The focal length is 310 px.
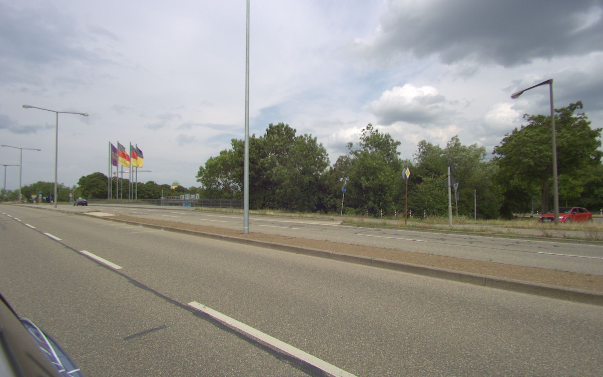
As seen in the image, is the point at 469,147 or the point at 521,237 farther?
the point at 469,147

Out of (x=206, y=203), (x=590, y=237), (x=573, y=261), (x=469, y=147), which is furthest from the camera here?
(x=206, y=203)

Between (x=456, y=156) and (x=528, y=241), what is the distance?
85.3 ft

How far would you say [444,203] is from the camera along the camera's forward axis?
29994 millimetres

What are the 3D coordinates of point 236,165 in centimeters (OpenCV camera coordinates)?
(-752, -272, 3898)

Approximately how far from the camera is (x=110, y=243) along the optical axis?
9.58 meters

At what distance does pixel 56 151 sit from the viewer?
110 feet

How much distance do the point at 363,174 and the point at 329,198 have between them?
4326 mm

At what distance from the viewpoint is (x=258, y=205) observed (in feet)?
118

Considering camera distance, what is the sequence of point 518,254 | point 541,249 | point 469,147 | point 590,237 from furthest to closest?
point 469,147 > point 590,237 > point 541,249 > point 518,254

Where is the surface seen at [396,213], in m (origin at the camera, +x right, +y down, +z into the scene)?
(10.56, 2.68, 33.07)

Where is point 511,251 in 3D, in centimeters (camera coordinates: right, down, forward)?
(565, 164, 826)

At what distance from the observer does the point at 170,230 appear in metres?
12.5

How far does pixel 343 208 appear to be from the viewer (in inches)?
1239

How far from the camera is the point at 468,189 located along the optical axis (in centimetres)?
3174

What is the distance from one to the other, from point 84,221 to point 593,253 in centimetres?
2219

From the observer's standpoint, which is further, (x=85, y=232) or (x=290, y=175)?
(x=290, y=175)

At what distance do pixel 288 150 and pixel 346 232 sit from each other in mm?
21187

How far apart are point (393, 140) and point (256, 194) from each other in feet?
72.4

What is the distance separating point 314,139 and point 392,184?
904 centimetres

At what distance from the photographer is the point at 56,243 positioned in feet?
31.1

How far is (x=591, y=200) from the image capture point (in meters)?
69.1

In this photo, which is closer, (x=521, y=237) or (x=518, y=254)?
(x=518, y=254)
